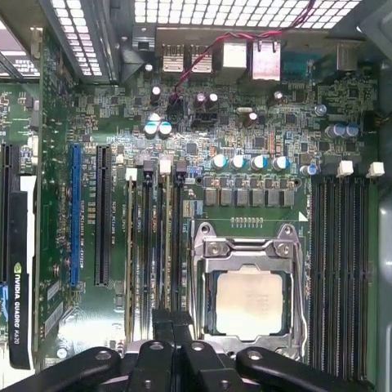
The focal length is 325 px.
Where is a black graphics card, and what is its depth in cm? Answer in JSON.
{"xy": [21, 277], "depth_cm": 14.4}
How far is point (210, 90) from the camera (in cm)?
21.7
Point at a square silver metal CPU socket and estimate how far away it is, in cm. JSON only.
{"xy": [245, 294], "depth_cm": 20.9}
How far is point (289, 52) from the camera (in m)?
0.204
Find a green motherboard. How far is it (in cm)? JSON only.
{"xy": [94, 122], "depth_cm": 21.5}
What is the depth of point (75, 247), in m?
0.205
